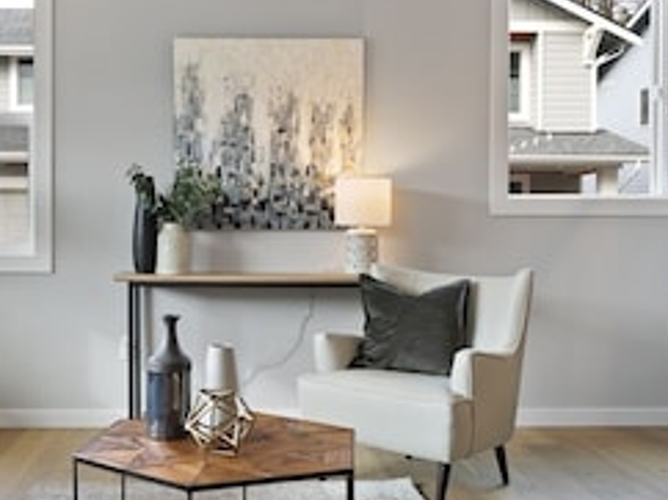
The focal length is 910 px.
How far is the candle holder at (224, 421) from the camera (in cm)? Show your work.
Opposite edges: (186, 422), (254, 422)
Real size ≈ 17.1 cm
Size in pixels = 254 - 186 = 68 px
Distance = focal length * real size / size in pixels = 910 * 17.1 / 68 = 228.8 cm
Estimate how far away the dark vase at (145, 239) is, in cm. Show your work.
Opposite edges: (146, 206), (142, 274)
Real size ≈ 31.8 cm
Size in pixels = sqrt((146 - 142)^2 + (274 - 206)^2) = 68 px
Distance = focal length * real size / size in pixels = 910 * 31.8 / 68 = 425.6 cm
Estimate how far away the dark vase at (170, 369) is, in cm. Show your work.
Opposite edges: (167, 313), (167, 440)
Real size ≈ 33.0 cm
Size in pixels = 440 - 313 = 127 px
Distance = focal length * real size / size in pixels = 910 * 33.0 / 127 = 236.5 cm
